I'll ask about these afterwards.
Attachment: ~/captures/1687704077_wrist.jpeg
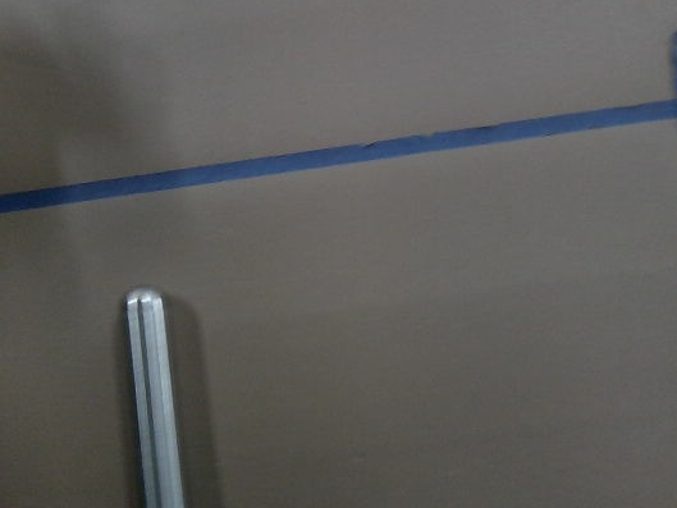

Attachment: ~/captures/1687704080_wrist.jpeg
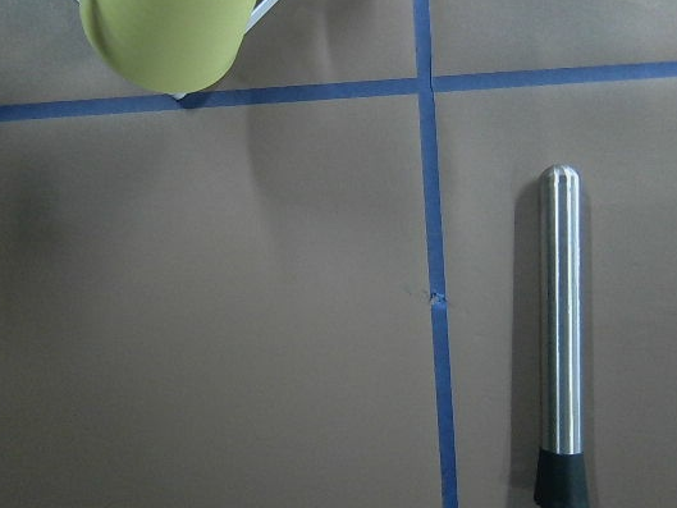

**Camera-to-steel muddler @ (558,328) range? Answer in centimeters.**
Approx. 36.7 cm

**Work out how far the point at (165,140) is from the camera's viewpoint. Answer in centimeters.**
Approx. 36.7 cm

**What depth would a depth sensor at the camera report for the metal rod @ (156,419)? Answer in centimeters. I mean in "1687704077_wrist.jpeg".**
Approx. 29.6 cm

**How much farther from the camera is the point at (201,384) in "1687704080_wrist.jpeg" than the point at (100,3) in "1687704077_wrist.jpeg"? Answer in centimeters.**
5.6 cm

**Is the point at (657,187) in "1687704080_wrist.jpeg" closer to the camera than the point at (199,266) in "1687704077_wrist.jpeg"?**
No

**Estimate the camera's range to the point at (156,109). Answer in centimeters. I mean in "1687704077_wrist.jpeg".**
Approx. 31.6 cm

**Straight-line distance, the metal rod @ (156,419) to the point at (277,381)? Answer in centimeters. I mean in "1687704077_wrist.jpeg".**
Approx. 6.3 cm

